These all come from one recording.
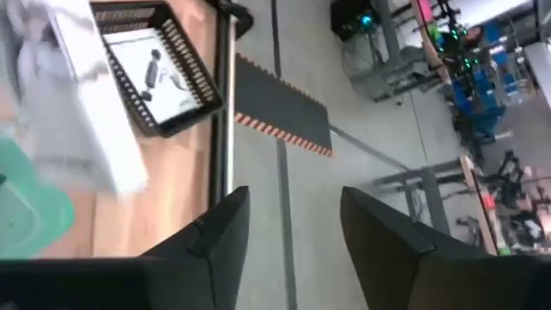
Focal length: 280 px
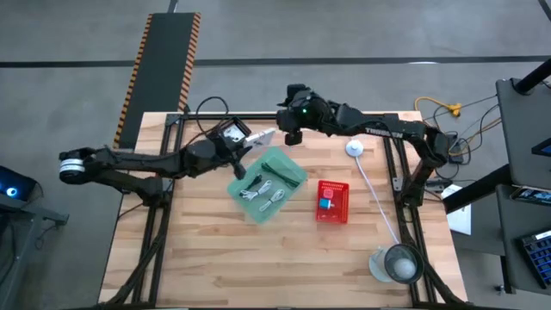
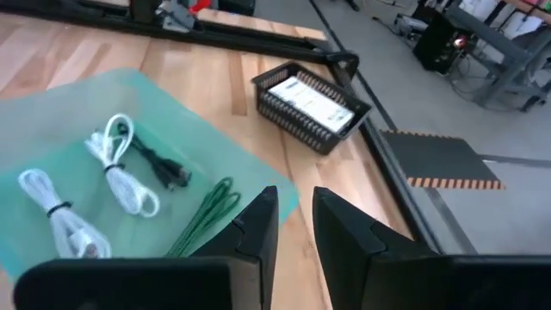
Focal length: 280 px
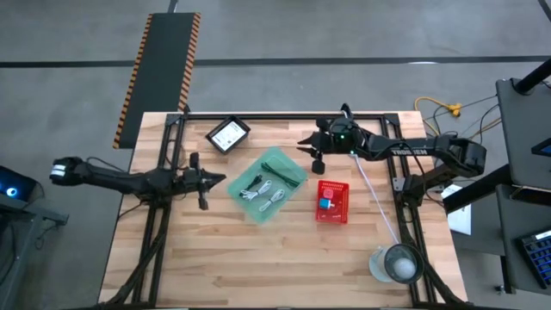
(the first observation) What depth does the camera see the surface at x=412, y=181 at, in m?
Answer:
2.76 m
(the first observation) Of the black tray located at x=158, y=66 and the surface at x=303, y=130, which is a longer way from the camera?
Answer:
The surface at x=303, y=130
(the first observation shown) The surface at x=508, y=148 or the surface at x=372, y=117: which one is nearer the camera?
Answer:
The surface at x=372, y=117
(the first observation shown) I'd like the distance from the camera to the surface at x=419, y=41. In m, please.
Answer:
2.96 m
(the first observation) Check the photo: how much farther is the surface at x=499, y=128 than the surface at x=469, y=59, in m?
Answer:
1.01 m
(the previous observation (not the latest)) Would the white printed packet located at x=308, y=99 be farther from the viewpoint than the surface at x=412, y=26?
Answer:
No
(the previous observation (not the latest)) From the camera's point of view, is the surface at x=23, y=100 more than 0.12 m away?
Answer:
Yes
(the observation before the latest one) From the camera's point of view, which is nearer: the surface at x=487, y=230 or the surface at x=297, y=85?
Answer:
The surface at x=297, y=85
